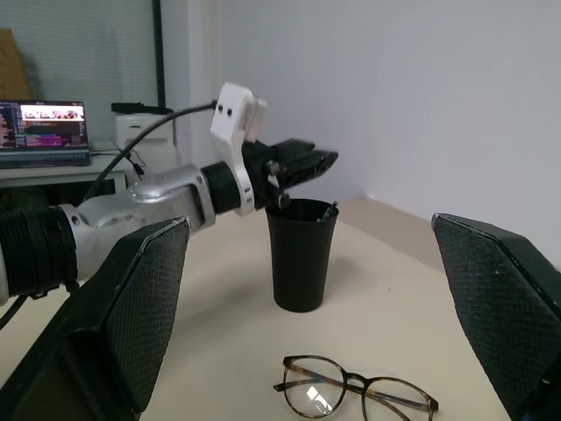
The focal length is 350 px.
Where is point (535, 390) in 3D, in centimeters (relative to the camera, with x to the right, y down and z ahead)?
(4.7, 3.3, 6.2)

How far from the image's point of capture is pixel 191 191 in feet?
0.983

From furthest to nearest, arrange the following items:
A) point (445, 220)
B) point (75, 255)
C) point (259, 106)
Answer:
point (259, 106) → point (75, 255) → point (445, 220)

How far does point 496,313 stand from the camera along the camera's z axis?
7.2 centimetres

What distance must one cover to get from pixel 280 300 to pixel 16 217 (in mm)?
270

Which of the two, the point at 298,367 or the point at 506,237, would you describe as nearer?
the point at 506,237

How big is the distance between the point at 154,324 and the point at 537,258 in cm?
7.9

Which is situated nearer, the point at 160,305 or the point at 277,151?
the point at 160,305

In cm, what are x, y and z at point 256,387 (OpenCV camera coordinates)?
(-1.8, 15.3, 29.9)

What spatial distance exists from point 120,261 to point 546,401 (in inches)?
3.32

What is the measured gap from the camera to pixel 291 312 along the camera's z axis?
40.8 centimetres

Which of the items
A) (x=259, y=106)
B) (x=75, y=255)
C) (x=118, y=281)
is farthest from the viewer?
(x=259, y=106)

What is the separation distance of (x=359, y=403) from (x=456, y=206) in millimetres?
500

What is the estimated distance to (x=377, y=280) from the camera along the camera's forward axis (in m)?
0.480

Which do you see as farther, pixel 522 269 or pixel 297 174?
pixel 297 174

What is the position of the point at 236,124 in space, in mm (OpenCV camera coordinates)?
(-36, -75, 302)

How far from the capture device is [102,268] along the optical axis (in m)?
0.068

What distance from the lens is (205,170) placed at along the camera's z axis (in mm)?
323

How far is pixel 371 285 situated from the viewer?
467mm

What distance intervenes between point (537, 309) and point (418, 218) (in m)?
0.726

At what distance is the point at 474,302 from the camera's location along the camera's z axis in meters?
0.080

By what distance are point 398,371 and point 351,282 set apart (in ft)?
0.535

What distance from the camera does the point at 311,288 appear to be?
39.9 centimetres
